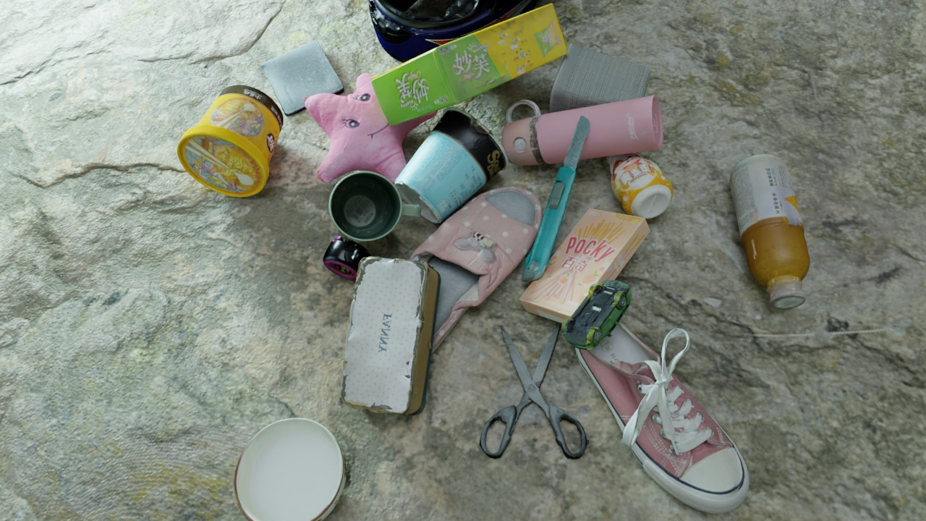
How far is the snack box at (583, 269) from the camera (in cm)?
78.3
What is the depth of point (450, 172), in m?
0.80
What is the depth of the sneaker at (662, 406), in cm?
68.4
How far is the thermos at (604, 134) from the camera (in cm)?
84.3
